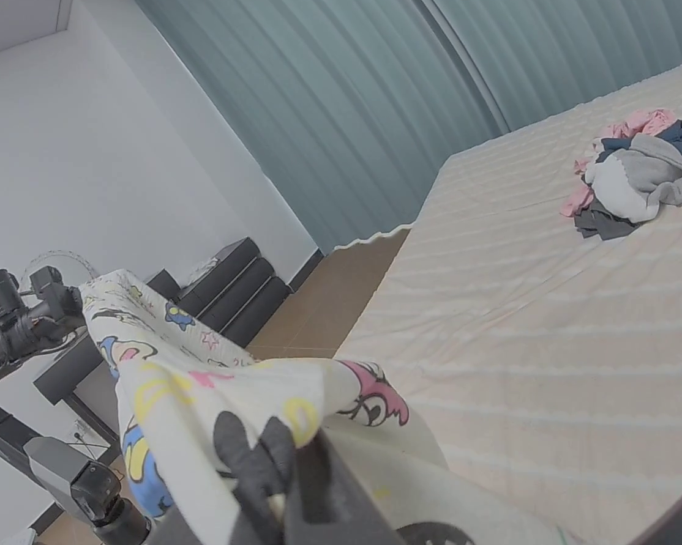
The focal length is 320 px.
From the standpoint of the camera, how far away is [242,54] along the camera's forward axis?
5.708 feet

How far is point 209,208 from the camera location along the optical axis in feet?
7.158

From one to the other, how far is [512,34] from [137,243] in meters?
2.515

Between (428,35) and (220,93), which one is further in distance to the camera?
(220,93)

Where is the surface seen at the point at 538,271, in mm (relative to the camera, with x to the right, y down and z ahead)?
(411, 6, 630)

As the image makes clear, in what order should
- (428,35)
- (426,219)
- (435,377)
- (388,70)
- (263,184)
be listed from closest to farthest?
1. (435,377)
2. (426,219)
3. (428,35)
4. (388,70)
5. (263,184)

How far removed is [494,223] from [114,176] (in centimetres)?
229.3

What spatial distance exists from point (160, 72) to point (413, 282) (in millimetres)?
2269

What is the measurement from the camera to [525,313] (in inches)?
22.55

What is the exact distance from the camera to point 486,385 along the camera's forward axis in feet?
1.664

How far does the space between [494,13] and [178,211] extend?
2336 millimetres

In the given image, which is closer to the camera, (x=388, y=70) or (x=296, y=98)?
(x=388, y=70)

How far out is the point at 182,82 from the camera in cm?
189.5

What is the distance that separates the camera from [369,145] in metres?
1.901

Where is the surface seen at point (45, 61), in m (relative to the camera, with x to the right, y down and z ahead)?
(-2.182, -1.607, 1.396)

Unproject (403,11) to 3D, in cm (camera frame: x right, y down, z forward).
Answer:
(37.6, -125.4, 128.3)

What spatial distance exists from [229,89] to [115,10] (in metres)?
1.189

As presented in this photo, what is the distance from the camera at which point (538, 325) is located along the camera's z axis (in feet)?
1.756

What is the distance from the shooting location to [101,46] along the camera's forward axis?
1.527 metres

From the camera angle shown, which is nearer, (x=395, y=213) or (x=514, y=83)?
(x=514, y=83)

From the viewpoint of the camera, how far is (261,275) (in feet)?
7.344

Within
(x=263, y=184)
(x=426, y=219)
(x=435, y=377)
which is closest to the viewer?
(x=435, y=377)

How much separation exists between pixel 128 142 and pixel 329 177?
1555 millimetres
